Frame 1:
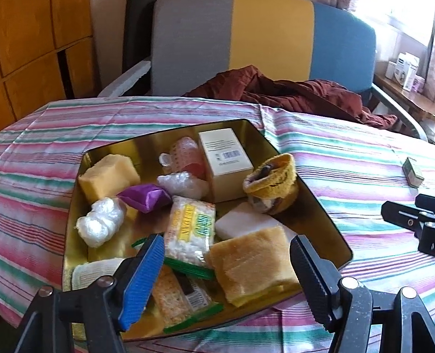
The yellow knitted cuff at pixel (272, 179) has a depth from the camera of 23 cm.
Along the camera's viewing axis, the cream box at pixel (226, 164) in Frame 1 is 28 cm out.
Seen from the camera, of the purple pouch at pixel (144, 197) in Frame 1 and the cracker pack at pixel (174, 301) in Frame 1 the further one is the purple pouch.
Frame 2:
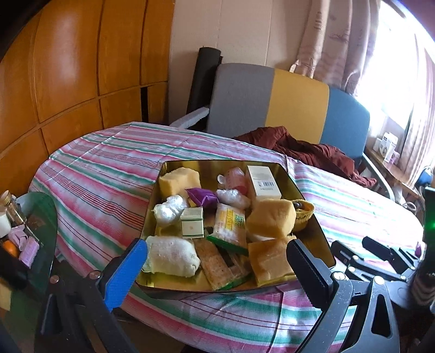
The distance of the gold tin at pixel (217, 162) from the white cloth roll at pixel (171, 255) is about 24 cm.
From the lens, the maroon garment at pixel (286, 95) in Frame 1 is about 62 cm away.
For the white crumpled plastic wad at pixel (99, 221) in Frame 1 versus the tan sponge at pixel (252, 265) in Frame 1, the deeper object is the white crumpled plastic wad.
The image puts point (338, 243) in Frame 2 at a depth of 15 cm.
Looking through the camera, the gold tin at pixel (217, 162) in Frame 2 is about 38 cm away.
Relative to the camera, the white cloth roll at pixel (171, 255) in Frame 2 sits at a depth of 19 cm.
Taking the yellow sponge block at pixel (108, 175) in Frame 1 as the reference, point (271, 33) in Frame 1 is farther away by 55 cm.
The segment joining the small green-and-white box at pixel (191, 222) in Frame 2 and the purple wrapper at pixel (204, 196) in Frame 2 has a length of 8 cm.
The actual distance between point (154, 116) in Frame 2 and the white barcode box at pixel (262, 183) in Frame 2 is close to 120 cm.
